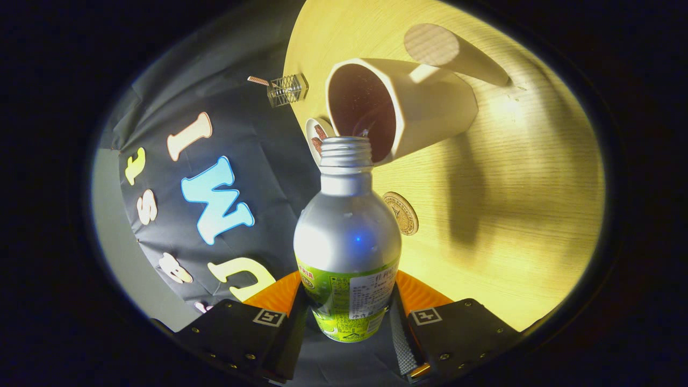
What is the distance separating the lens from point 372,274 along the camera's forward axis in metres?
0.08

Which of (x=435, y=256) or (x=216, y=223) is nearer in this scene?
(x=435, y=256)

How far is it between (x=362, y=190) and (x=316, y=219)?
0.091ft

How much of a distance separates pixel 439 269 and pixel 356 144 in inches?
15.52

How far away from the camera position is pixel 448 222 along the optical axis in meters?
0.27

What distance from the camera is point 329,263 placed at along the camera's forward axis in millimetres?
79

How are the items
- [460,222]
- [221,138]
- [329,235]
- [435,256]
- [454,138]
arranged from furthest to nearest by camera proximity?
[221,138] → [435,256] → [460,222] → [454,138] → [329,235]

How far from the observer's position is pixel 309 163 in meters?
0.72

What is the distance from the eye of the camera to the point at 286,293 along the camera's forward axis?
0.316 feet

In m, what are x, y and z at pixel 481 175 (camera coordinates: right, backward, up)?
(0.170, -0.178, 0.037)

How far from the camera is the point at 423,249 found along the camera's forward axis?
0.37 metres

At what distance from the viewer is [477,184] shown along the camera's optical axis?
190 millimetres

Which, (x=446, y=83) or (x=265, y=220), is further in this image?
(x=265, y=220)

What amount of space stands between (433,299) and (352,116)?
0.19 m

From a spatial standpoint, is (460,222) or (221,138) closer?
(460,222)

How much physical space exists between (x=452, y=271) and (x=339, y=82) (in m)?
0.42

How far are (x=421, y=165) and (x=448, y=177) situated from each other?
5.1 centimetres

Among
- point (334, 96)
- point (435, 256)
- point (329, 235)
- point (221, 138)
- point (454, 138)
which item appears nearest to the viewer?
point (329, 235)

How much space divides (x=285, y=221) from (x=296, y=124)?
0.49m

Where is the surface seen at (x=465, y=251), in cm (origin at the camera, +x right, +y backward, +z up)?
(20.9, -25.5, -10.6)

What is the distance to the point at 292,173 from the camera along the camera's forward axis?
705 millimetres

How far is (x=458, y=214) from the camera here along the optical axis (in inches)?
9.50

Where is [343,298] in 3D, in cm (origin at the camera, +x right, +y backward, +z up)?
(-0.3, -8.6, -6.3)
